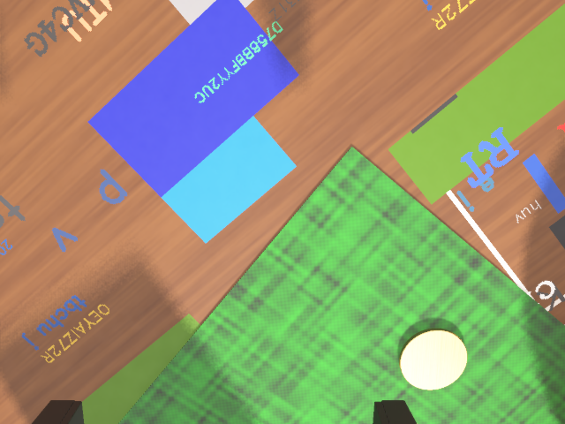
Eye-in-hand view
I'm trying to figure out if the spot at (x=494, y=20) or the coin at (x=433, y=359) is closer to the camera. Which? Tell me briefly.
the spot at (x=494, y=20)
From the viewpoint of this shot, is the spot at (x=156, y=291) under 20 inches away? True or false?
True.
What's the camera depth reading for the spot at (x=305, y=154)? Tell me briefly.
It's 5.8 inches away.
I'd like the distance from the camera to the spot at (x=443, y=196). Tell me briefly.
Around 6.1 inches.
For the log: distance between the coin at (x=433, y=359) and the spot at (x=443, y=196)? Tell me briefly.
Around 2.3 inches.
How far does the spot at (x=282, y=79) sit from the spot at (x=328, y=297)? Tell me briefly.
It's about 2.9 inches.
